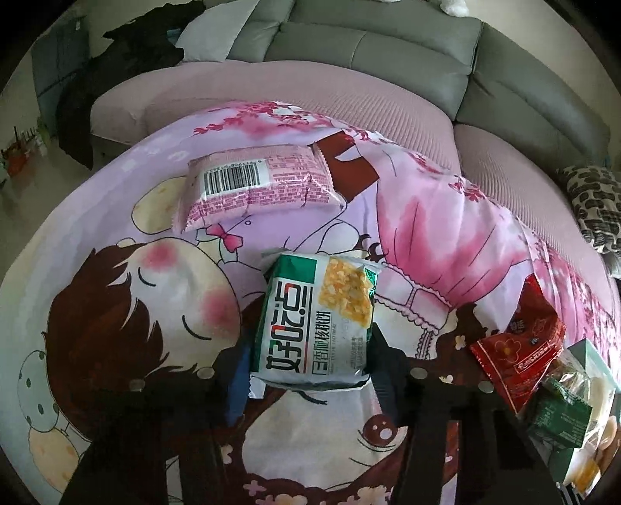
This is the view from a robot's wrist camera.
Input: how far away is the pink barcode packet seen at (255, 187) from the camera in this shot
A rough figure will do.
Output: Approximately 124 millimetres.
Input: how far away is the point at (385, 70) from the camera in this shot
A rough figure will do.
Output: Approximately 560 millimetres.
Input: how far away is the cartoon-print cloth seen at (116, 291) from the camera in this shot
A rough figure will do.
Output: Approximately 108 millimetres.
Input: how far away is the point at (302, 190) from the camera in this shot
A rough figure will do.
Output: Approximately 137 millimetres.
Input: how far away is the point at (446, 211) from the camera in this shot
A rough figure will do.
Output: Approximately 190 millimetres.
